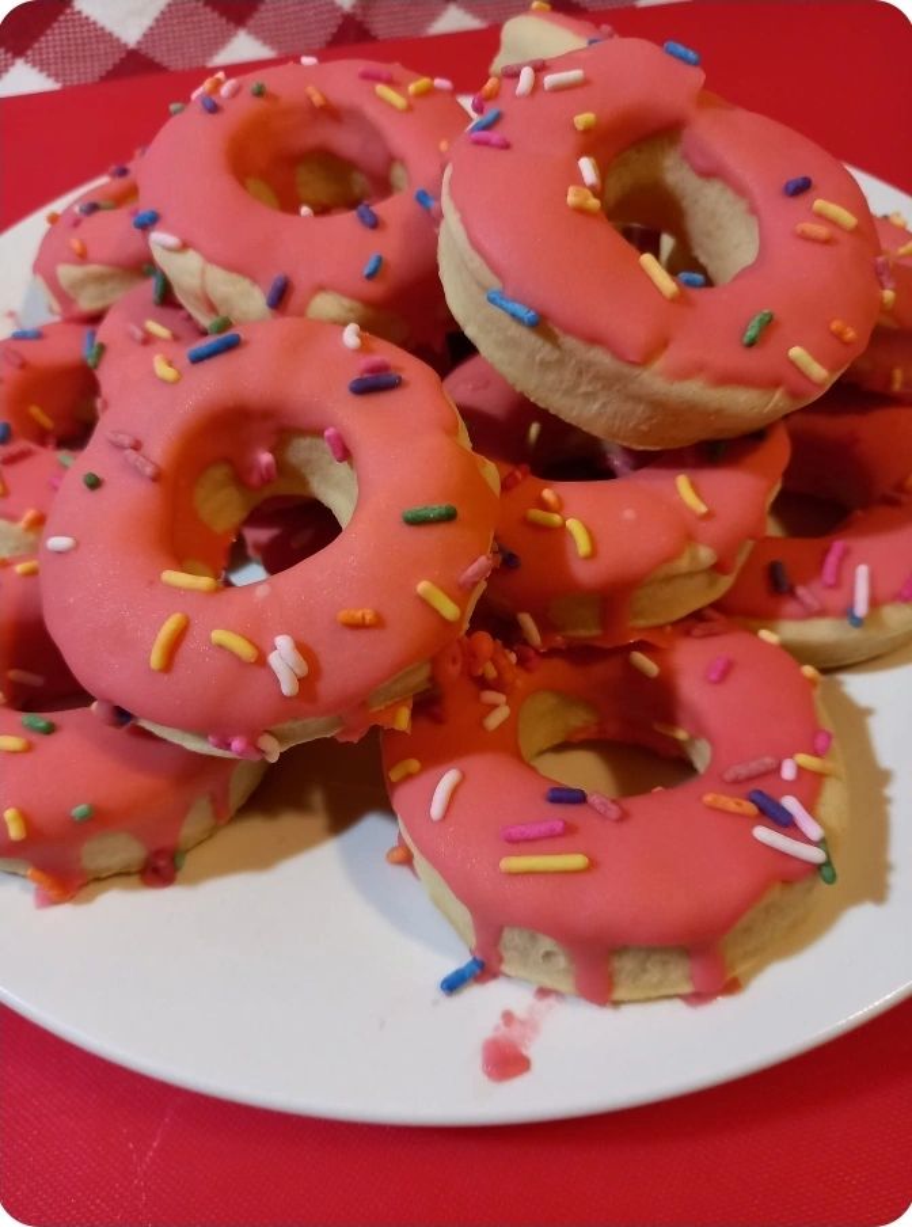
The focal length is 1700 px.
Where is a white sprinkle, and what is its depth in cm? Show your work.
Position in the image: (789, 844)
Endpoints: (752, 829), (825, 859)
Span in the image = sqrt((825 - 752)^2 + (859 - 829)^2) = 79 px
Actual span: about 1.2 cm
Depth = focal length * actual span / span in the image = 1700 * 1.2 / 79 = 25.8 cm
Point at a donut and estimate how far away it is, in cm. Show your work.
Position in the image: (623, 848)
Endpoints: (399, 828), (843, 800)
Span in the image = sqrt((843 - 399)^2 + (828 - 800)^2) = 445 px
Actual span: about 6.7 cm
Depth = focal length * actual span / span in the image = 1700 * 6.7 / 445 = 25.6 cm
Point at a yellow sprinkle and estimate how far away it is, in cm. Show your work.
Position in the image: (546, 863)
Endpoints: (501, 865), (588, 862)
Span in the image = sqrt((588 - 501)^2 + (865 - 862)^2) = 87 px
Actual span: about 1.3 cm
Depth = focal length * actual span / span in the image = 1700 * 1.3 / 87 = 25.4 cm
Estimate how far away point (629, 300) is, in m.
0.265
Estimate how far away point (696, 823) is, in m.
0.255
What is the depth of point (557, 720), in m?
0.287
